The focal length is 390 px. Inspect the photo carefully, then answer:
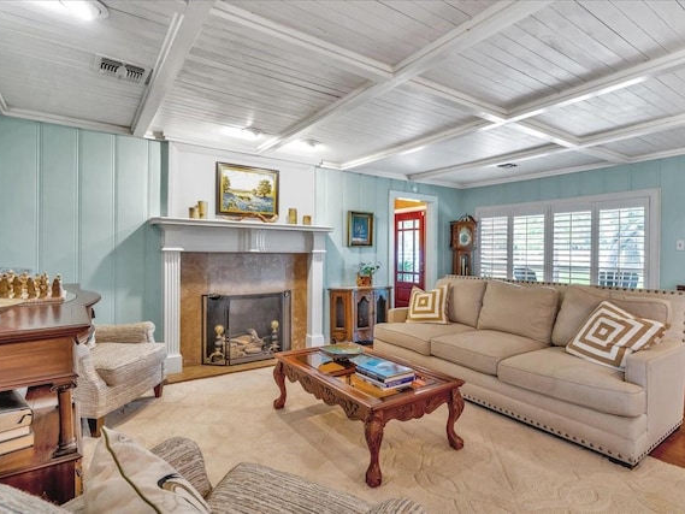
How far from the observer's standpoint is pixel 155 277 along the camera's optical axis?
3971 millimetres

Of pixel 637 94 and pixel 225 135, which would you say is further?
pixel 225 135

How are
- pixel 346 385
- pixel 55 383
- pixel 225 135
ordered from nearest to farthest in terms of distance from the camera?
pixel 55 383, pixel 346 385, pixel 225 135

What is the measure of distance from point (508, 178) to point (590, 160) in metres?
1.17

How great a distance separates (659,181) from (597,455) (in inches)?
140

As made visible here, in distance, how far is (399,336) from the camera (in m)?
3.73

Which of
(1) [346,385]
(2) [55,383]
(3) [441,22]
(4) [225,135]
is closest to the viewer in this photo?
(2) [55,383]

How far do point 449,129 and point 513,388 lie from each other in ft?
7.58

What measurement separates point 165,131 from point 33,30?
1763 mm

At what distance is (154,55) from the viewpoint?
2.38m

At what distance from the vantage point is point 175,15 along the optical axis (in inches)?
76.7

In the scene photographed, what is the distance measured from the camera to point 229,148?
4298mm

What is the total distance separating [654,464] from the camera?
85.3 inches

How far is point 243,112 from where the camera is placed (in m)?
3.32

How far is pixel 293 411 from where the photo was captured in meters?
2.98

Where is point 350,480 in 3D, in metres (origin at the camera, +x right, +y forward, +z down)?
(0.05, 2.07, 1.18)

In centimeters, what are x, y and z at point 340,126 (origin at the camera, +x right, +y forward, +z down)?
(-2, 365, -121)

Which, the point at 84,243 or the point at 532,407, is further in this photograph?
the point at 84,243

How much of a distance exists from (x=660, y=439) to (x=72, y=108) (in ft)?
16.1

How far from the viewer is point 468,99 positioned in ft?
9.38

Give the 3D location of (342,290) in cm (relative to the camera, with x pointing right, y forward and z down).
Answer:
(1, 495, 43)

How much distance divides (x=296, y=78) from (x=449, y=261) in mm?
4408

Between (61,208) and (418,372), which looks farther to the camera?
(61,208)
